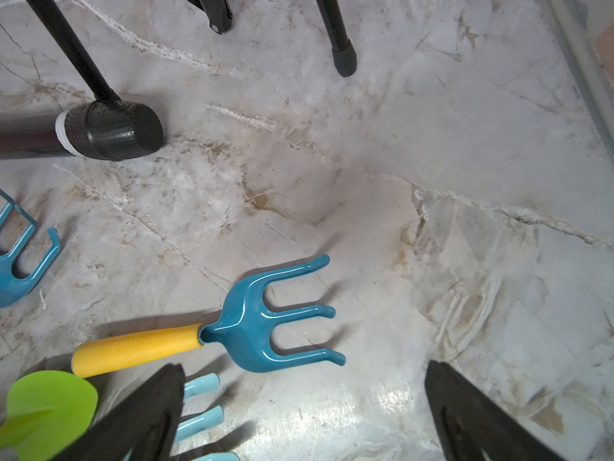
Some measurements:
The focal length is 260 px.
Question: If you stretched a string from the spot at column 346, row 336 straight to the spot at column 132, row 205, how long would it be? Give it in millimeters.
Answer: 216 millimeters

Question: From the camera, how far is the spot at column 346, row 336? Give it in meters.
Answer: 0.21 meters

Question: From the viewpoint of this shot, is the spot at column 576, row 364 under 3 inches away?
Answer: no

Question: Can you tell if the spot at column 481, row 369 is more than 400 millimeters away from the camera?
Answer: no

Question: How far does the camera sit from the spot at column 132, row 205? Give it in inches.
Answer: 9 inches

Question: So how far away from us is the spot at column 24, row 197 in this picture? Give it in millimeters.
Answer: 247 millimeters

